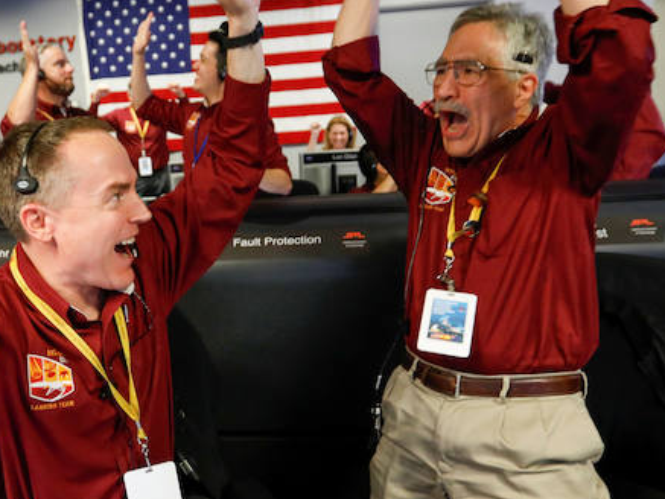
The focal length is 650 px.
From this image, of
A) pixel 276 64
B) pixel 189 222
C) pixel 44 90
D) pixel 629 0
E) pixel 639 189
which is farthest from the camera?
pixel 276 64

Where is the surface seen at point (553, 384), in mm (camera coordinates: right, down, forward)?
(386, 244, 1223)

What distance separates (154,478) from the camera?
109 cm

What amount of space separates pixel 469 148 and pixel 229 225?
50 centimetres

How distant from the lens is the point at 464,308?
1224 mm

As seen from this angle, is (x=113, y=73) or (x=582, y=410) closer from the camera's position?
(x=582, y=410)

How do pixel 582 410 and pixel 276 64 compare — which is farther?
pixel 276 64

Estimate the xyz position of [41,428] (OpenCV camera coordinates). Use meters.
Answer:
(-0.50, 0.31, 1.04)

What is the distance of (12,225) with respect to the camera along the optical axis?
43.2 inches

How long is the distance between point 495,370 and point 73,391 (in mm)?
756

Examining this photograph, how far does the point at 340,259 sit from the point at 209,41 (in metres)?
1.00

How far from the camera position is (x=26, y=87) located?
2.35 m

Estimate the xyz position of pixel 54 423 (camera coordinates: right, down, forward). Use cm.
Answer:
(-48, 30, 104)

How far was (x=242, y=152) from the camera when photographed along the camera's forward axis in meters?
1.31

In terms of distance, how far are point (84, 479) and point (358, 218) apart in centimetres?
102

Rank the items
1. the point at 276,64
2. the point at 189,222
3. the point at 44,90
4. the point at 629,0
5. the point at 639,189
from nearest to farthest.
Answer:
the point at 629,0
the point at 189,222
the point at 639,189
the point at 44,90
the point at 276,64

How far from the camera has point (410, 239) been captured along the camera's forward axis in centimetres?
142

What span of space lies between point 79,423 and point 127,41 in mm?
6801

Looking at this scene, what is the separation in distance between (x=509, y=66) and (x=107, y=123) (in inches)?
29.4

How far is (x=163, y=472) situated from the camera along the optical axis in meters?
1.10

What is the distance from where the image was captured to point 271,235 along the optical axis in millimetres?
1772

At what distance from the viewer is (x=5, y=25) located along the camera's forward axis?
22.9 feet

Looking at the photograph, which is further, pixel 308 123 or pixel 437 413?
pixel 308 123
